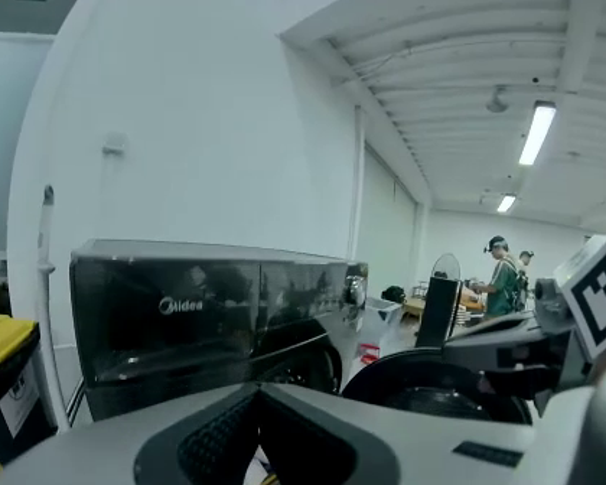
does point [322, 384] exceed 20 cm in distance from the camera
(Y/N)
Y.

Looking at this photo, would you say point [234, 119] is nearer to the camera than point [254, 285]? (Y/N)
N.

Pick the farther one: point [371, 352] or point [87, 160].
Point [371, 352].

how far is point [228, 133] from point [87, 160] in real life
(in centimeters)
69.6 cm.

